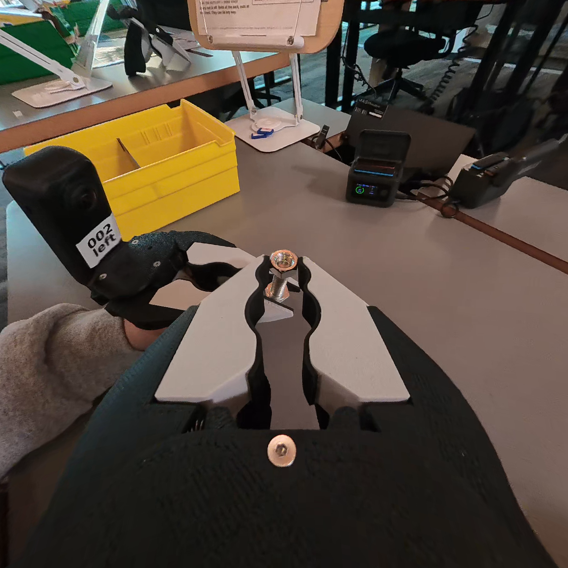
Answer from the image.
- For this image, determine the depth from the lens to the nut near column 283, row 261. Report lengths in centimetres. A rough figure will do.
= 15
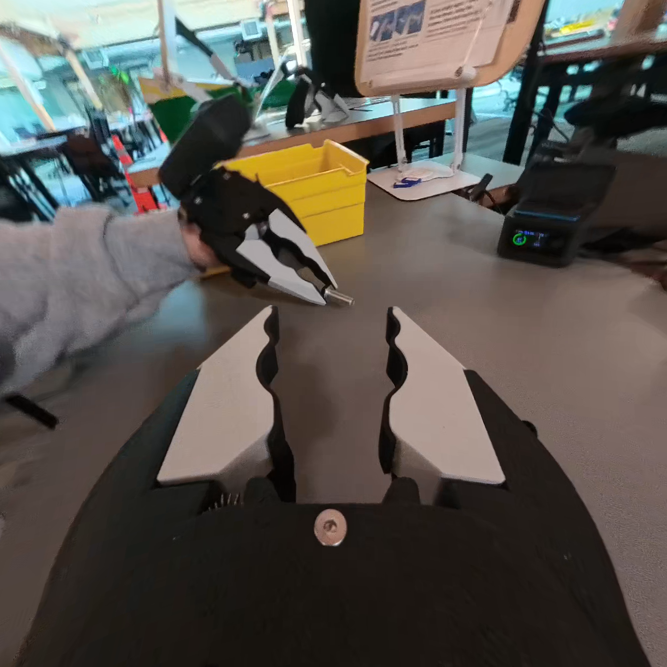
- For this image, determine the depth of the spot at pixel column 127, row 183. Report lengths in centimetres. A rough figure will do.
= 407
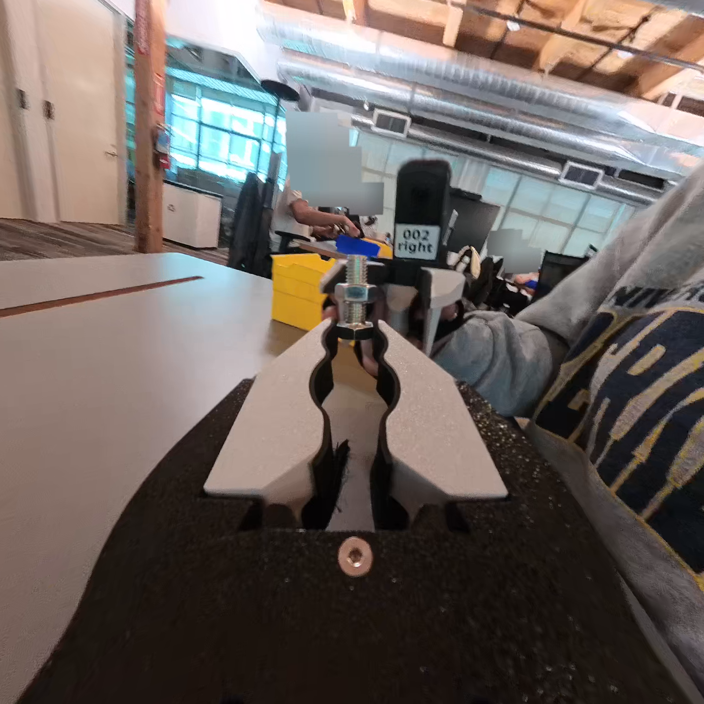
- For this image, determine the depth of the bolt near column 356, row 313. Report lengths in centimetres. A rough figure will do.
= 13
